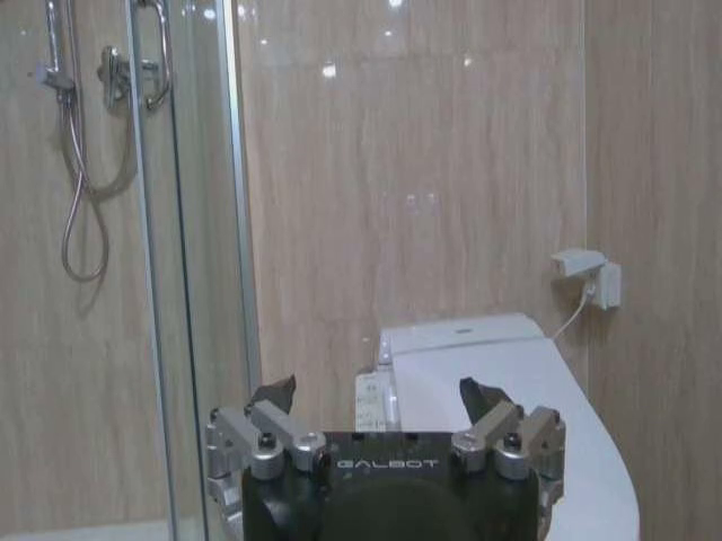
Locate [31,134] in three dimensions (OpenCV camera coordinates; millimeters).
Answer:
(-934, -301, 1030)

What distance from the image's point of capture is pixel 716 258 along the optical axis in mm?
694

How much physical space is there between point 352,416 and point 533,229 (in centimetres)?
68.1

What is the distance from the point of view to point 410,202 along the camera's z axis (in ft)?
3.519

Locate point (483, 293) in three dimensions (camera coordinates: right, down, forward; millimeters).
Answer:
(363, 38, 1088)

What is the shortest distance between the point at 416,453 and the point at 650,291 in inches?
38.94

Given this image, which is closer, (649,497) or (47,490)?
(649,497)

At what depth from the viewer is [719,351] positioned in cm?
70.3

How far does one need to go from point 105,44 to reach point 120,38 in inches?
1.80

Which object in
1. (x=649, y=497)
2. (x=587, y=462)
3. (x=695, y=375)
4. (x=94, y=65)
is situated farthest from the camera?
(x=94, y=65)

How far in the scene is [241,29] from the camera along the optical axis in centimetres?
105.6

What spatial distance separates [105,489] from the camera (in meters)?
1.055

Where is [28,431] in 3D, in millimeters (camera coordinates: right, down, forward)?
(-953, 332, 1046)

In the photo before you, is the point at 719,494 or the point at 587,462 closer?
the point at 587,462

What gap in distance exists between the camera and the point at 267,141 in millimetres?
1068

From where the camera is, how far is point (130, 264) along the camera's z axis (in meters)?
1.051

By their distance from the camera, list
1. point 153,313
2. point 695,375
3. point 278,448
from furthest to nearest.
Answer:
1. point 695,375
2. point 153,313
3. point 278,448

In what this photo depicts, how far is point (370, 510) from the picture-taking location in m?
0.118

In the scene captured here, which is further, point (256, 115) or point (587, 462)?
point (256, 115)

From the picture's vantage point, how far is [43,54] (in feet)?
3.375

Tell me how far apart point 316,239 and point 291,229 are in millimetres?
76

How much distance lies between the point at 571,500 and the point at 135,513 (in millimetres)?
1138

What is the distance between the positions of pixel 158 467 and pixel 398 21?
1202 mm
